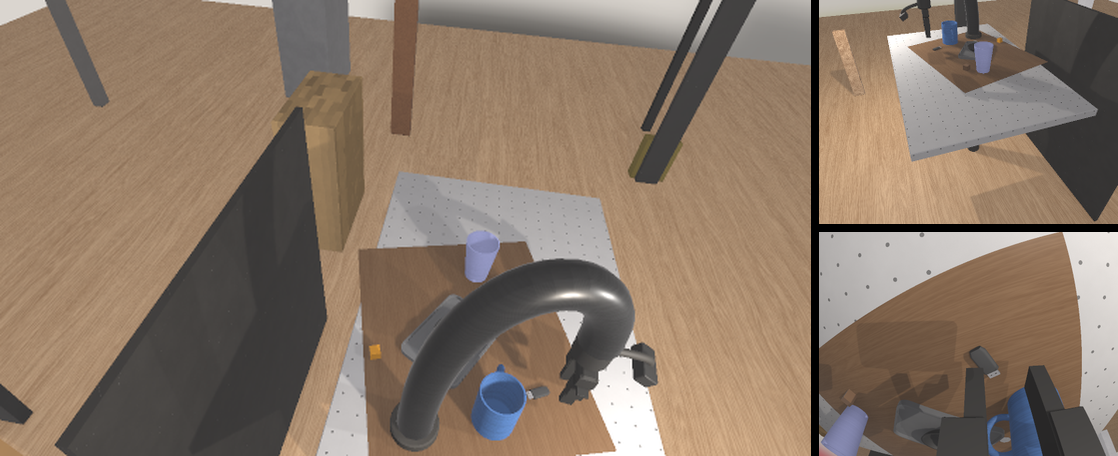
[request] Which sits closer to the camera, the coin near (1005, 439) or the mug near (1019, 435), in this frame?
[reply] mug
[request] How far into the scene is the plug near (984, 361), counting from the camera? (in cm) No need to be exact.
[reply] 19
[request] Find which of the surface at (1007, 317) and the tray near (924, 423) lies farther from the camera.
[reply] tray near (924, 423)
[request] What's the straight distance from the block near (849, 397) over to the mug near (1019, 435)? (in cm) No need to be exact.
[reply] 29
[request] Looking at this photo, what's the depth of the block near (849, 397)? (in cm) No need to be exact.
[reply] 25
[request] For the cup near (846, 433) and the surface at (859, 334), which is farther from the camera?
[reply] cup near (846, 433)
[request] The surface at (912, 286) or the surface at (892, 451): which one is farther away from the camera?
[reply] surface at (892, 451)
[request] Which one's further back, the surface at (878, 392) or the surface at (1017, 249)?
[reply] surface at (878, 392)
